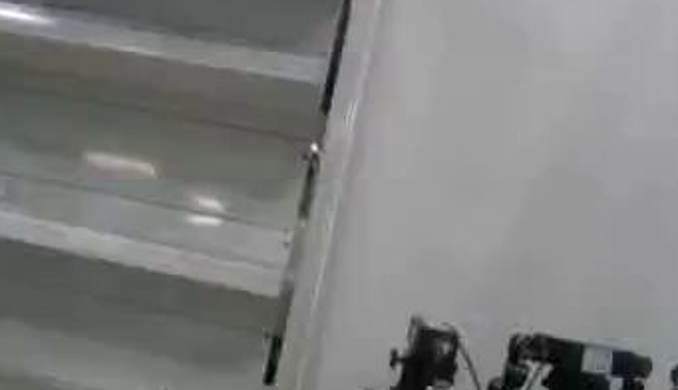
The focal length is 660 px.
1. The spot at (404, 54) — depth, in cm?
162.2cm
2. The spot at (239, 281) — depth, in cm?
102.3cm
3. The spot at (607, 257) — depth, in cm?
157.3cm
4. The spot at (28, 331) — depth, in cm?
138.8cm
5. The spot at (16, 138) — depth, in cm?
146.0cm
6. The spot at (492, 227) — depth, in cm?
157.3cm
